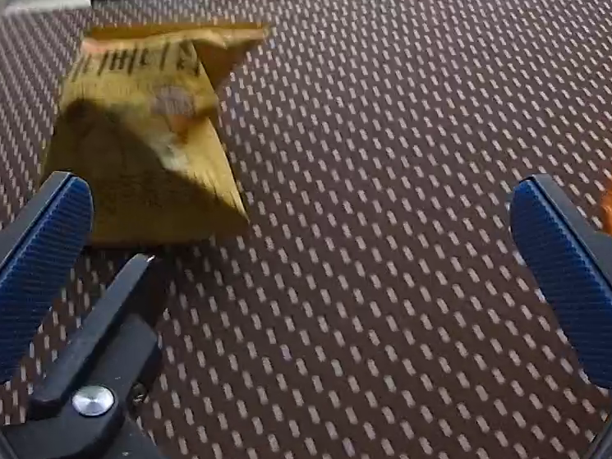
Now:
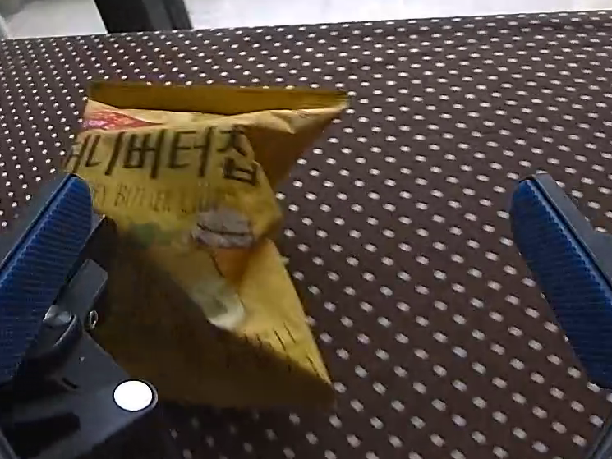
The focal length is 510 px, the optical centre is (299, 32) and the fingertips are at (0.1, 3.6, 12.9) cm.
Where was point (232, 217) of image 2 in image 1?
[180, 93]
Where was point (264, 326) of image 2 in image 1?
[200, 169]
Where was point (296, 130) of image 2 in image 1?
[228, 46]
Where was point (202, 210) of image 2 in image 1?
[160, 89]
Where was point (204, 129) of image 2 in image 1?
[165, 41]
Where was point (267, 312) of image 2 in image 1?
[202, 160]
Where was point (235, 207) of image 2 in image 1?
[182, 87]
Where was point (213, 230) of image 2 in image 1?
[167, 101]
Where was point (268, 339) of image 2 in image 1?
[201, 177]
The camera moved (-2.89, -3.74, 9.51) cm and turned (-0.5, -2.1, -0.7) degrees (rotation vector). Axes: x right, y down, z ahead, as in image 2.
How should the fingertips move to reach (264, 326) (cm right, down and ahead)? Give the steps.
Match in image 1: (200, 169)
Lens distortion: too large to triangulate
Depth ~ 15.7 cm
Right of the camera ~ -1.2 cm
Down from the camera ~ 10.3 cm
Offset = (right, down, depth) - fingertips = (-1.2, 10.3, 15.7) - (0.1, 3.6, 12.9) = (-1.3, 6.7, 2.8) cm
Would the fingertips close on that exact spot? no
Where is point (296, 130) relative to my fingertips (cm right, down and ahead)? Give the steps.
Match in image 1: (228, 46)
Lens distortion: small
With the camera's turn undone = (228, 46) rotated by (0.5, 2.1, 0.7) degrees = (247, 41)
Disparity in y = 41 - 130 = -89 px
Pixels from centre = 41 - 32 = 9 px
Depth = (focal length * move down - pixels from centre * move ahead) / disparity = (510 * (-3.74) - 9 * 9.51) / (-89) = (-1907.4 - 85.59) / (-89) = -1992.99 / (-89) = 22.4 cm
Right of the camera = (x - centre x) * depth / focal length = (296 - 299) * 22.4 / 510 = -0.1 cm
Down from the camera = (y - centre y) * depth / focal length = (130 - 32) * 22.4 / 510 = 4.3 cm
Offset = (right, down, depth) - fingertips = (-0.1, 4.3, 22.4) - (0.1, 3.6, 12.9) = (-0.2, 0.7, 9.5) cm
Would the fingertips close on that exact spot? no
